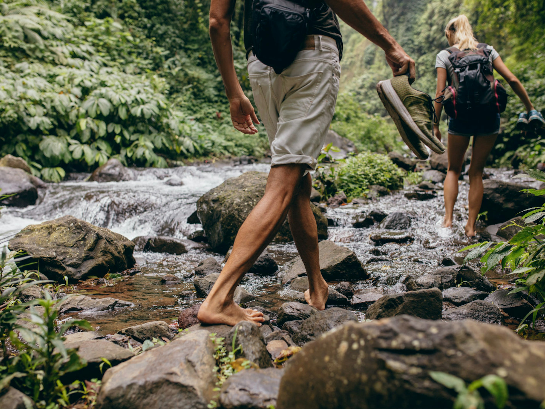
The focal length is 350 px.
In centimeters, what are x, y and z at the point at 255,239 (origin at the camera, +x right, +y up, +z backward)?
(-8, -16, -164)

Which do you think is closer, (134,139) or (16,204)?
(16,204)

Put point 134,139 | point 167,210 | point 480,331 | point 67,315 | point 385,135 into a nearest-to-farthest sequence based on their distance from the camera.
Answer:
point 480,331 → point 67,315 → point 167,210 → point 134,139 → point 385,135

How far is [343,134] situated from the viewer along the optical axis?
1656 cm

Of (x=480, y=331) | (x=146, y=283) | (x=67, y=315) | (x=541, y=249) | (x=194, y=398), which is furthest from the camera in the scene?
(x=146, y=283)

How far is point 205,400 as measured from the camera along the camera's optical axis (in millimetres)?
1054

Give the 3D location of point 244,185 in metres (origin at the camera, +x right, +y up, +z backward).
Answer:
(-0.35, 0.24, -4.41)

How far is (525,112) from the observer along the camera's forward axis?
3.79 metres

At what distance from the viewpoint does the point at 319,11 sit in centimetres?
174

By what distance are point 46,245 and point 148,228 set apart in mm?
2192

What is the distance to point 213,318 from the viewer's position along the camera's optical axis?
5.16ft

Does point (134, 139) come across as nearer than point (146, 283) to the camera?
No

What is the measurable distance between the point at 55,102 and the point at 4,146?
147cm

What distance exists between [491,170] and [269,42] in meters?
8.48

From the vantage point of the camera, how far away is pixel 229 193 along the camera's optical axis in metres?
4.31

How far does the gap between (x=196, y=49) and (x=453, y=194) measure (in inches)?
606

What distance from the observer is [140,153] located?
9341 millimetres

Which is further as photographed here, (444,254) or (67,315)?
(444,254)

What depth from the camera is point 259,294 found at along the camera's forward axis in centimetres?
253

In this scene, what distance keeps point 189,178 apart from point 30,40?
590 centimetres

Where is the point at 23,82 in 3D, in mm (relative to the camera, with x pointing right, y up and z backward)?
(-5725, 2812, -8201)

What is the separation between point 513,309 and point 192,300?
1.96 m

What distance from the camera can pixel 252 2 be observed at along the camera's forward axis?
5.79 ft
